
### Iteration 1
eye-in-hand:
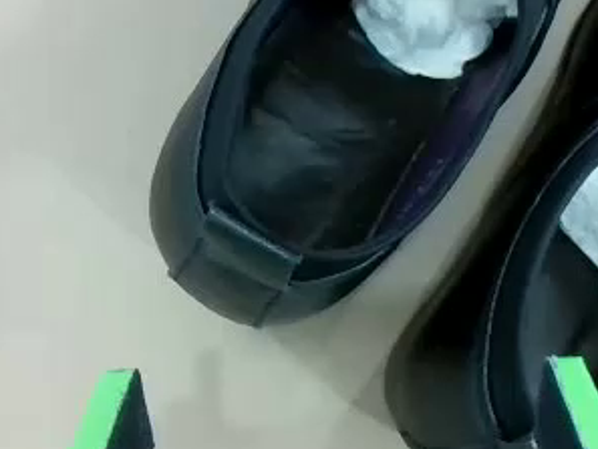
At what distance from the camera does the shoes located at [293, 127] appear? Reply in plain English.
Approximately 233 mm.
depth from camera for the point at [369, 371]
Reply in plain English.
Somewhere near 260 mm.
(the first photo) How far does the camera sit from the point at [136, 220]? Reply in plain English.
Depth: 254 mm.
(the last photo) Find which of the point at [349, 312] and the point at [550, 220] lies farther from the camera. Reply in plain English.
I think the point at [349, 312].

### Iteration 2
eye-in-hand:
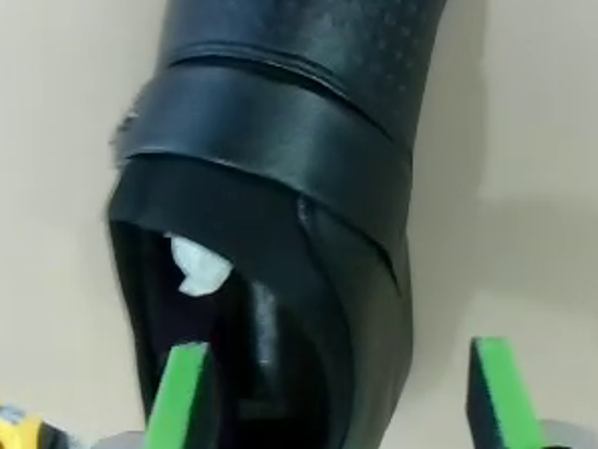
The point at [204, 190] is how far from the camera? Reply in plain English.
Approximately 157 mm.
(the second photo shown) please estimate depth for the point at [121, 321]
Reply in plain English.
318 mm from the camera.
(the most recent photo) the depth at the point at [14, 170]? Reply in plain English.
Roughly 316 mm from the viewpoint.
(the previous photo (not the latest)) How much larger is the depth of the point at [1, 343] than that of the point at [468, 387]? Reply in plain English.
Just about 60 mm.
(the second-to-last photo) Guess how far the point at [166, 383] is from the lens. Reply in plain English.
It's roughly 251 mm from the lens.
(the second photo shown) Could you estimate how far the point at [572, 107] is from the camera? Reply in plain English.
203 mm.
